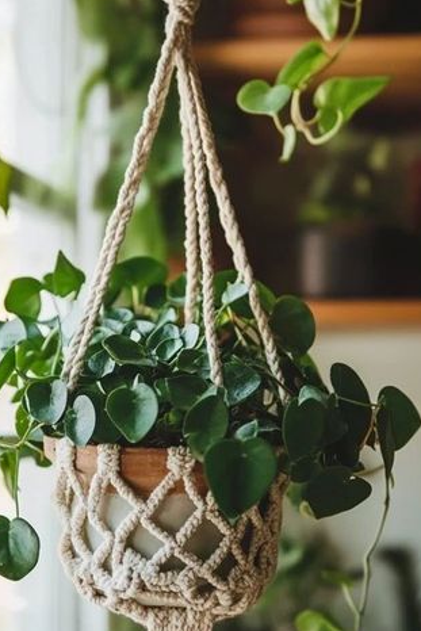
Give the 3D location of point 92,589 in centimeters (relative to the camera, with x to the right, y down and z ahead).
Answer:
(-9, 22, 79)

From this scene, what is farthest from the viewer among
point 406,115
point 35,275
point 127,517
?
point 406,115

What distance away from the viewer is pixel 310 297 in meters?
1.62

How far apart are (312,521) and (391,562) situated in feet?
0.51

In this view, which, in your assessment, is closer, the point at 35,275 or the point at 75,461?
the point at 75,461

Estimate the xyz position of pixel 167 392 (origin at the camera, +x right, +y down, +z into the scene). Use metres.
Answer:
(-0.03, 0.06, 0.80)

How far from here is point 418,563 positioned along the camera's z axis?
1.82 metres

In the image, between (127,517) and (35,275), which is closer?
(127,517)

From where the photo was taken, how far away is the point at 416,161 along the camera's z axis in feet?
5.75

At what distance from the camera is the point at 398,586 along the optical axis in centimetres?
181

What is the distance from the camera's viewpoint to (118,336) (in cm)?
82

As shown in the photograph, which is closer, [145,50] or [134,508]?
[134,508]

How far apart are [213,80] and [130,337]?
86 centimetres

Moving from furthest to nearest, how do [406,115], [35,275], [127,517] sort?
[406,115], [35,275], [127,517]

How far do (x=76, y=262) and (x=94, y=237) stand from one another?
0.05 m

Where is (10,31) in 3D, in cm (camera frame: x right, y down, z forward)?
(-29, -40, 144)

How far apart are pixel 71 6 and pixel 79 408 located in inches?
39.0

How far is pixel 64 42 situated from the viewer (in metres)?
1.61

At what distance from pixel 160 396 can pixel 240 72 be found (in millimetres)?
913

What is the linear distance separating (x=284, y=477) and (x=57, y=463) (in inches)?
7.2

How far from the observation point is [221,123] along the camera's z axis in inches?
62.5

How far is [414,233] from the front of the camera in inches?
66.8

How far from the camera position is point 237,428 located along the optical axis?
2.61 ft
